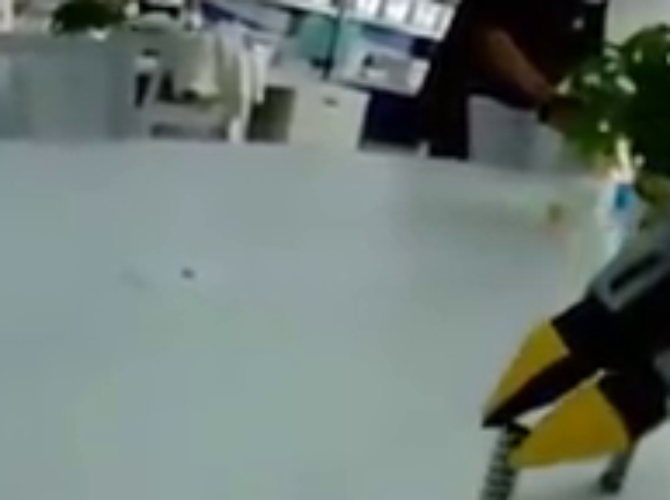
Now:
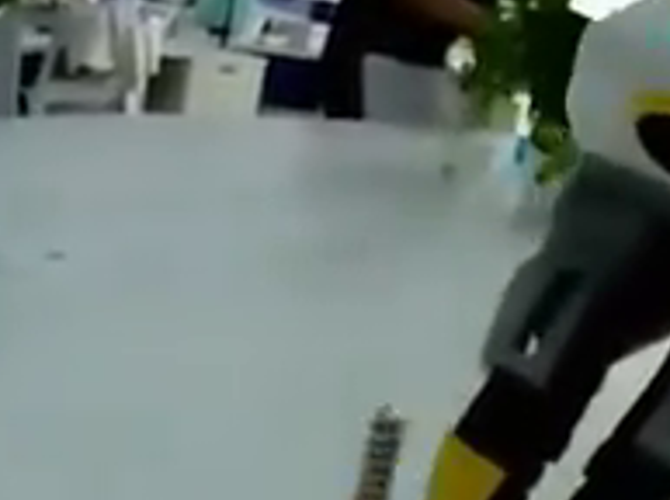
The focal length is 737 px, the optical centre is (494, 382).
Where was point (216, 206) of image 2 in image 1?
[336, 237]
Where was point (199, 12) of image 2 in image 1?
[302, 42]
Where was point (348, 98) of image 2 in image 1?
[454, 139]
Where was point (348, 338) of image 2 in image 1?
[467, 367]
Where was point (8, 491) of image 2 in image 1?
[160, 480]
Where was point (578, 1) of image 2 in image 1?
out of view
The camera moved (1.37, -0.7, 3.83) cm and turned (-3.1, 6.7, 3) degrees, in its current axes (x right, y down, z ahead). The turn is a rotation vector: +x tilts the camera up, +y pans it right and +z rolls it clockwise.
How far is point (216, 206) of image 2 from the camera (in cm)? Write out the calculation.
In image 1: (336, 237)
Lens distortion: too large to triangulate
Estimated depth ≈ 66.1 cm
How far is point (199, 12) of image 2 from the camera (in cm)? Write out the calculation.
In image 1: (302, 42)
Lens distortion: too large to triangulate
Estimated depth ≈ 361.2 cm
